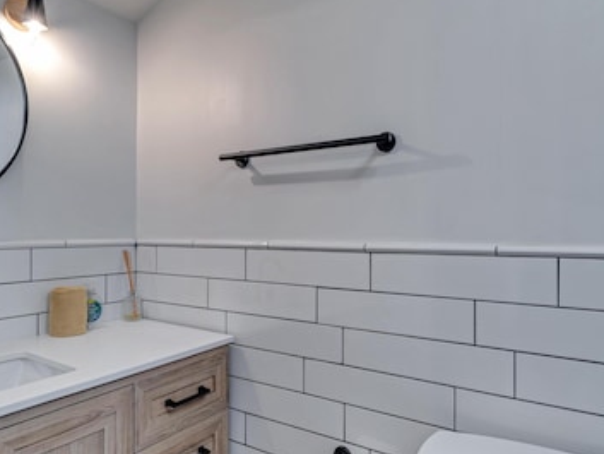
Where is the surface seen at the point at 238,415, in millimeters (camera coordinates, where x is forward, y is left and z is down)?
(1402, 216, 617)

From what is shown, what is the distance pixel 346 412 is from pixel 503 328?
47cm

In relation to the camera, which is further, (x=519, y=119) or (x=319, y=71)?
(x=319, y=71)

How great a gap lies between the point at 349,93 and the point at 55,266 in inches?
43.6

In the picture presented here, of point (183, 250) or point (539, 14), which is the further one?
point (183, 250)

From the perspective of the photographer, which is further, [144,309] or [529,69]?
[144,309]

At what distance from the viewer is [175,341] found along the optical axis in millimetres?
1300

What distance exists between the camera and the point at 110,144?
1.59 meters

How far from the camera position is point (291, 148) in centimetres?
126

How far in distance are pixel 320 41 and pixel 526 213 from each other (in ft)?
2.38

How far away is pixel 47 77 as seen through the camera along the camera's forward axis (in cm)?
138

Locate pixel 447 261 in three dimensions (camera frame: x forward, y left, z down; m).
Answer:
(1.11, -0.35, 0.08)

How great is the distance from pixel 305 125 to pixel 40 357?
101 centimetres

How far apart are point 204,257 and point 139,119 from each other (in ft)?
2.11

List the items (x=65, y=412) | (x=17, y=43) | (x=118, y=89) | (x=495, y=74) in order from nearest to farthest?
1. (x=65, y=412)
2. (x=495, y=74)
3. (x=17, y=43)
4. (x=118, y=89)

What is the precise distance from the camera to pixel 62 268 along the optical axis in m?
1.42

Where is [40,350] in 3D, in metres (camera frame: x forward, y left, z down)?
(1.18, 0.77, 0.36)

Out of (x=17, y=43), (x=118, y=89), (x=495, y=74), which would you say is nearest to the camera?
(x=495, y=74)

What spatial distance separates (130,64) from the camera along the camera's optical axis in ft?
5.43

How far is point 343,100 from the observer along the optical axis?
126cm

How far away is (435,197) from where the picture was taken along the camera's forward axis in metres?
1.13

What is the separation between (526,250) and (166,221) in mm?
1155

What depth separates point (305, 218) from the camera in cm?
131
